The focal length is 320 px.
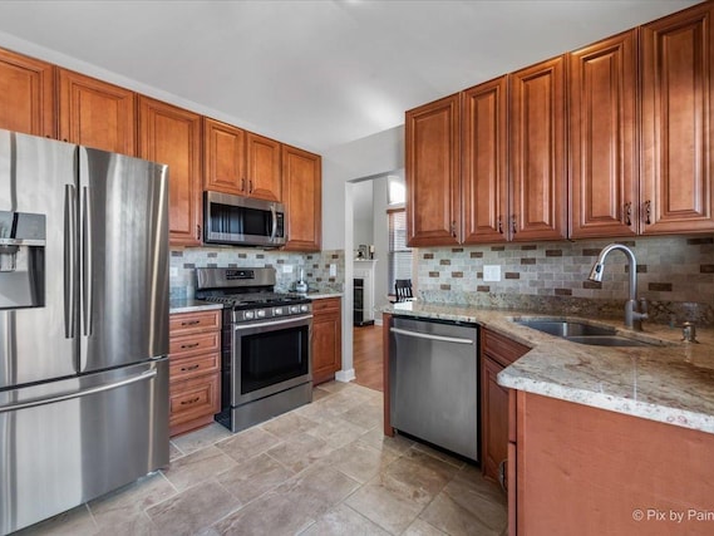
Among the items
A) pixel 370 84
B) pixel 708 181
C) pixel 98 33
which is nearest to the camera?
pixel 708 181

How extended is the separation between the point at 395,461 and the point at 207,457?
4.00 ft

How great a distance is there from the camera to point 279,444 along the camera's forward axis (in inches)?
87.7

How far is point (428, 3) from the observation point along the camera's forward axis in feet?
5.32

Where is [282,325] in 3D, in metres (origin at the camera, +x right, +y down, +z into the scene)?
(-0.63, 0.49, 2.72)

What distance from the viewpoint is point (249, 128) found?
119 inches

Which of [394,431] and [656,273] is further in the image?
[394,431]

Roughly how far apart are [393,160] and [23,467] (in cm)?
316

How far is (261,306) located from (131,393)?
103 centimetres

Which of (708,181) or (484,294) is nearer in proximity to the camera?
(708,181)

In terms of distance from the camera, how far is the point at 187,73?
2.21 m

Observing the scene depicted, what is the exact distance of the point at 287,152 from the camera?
3355 mm

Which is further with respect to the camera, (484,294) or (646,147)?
(484,294)

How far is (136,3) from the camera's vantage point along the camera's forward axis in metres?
1.61

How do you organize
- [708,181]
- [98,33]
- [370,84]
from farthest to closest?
[370,84]
[98,33]
[708,181]

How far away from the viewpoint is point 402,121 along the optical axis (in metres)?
2.93

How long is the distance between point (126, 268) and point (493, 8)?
92.7 inches

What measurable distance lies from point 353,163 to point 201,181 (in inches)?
59.5

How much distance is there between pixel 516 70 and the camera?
201 cm

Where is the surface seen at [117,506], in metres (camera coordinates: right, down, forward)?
(-1.24, 1.23, 1.63)

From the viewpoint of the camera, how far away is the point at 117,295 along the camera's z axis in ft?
5.53

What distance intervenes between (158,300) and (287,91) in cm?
178

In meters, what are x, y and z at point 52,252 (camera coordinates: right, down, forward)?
(-1.45, -0.07, 1.49)
